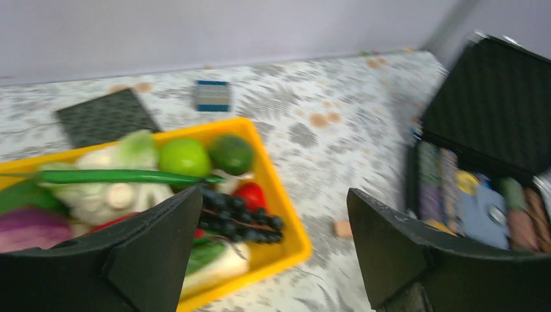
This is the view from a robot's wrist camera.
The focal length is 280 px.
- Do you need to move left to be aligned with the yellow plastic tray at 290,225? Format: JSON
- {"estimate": false}
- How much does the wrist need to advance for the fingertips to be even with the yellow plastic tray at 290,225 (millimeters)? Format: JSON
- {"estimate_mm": 102}
